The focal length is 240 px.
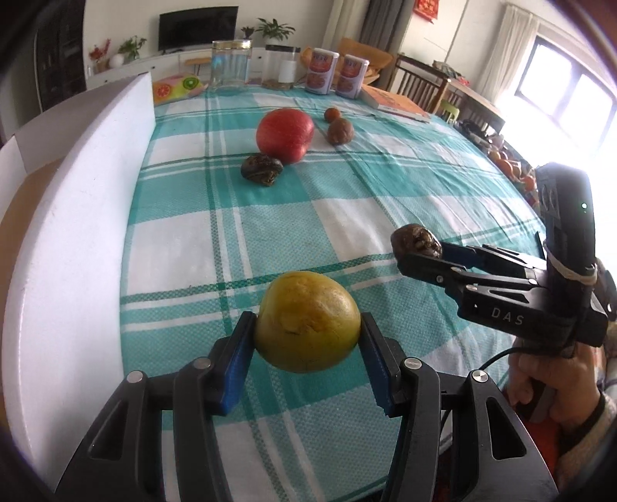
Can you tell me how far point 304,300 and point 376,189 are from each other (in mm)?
225

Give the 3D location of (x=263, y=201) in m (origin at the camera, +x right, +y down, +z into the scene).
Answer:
(-0.041, -0.053, 0.226)

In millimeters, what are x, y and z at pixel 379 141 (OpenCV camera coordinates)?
(129, -200, 371)

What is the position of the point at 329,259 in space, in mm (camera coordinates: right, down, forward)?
(20, 3, 201)

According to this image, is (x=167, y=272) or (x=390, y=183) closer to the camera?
(x=167, y=272)

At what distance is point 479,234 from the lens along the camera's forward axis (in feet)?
0.923

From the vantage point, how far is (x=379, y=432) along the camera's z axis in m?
0.123

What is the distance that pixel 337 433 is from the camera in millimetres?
121

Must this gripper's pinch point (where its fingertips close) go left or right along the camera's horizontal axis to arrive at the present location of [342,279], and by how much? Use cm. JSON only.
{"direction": "right", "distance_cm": 3.0}

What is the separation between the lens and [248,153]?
0.273 m

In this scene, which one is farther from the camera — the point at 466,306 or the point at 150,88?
the point at 150,88

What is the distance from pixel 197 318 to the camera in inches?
5.88

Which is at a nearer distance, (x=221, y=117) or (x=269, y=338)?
(x=269, y=338)

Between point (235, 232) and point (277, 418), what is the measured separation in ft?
0.490

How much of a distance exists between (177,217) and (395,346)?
0.202 metres

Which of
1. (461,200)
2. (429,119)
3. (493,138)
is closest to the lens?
(461,200)

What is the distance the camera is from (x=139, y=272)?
156mm

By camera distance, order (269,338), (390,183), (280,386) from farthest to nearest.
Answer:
(390,183)
(280,386)
(269,338)

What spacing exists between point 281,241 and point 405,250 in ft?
0.339

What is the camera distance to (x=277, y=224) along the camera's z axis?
0.698 ft

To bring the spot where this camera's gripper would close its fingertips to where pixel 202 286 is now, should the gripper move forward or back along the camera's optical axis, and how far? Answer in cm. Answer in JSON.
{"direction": "forward", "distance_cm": 3.4}

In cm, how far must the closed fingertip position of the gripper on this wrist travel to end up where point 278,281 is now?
3.7

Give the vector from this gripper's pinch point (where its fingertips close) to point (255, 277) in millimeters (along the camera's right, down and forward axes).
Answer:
(-38, -18, 48)

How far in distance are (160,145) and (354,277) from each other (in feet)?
0.994

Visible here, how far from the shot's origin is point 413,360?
0.246ft

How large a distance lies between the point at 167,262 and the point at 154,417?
0.453 ft

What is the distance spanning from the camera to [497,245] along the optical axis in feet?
0.919
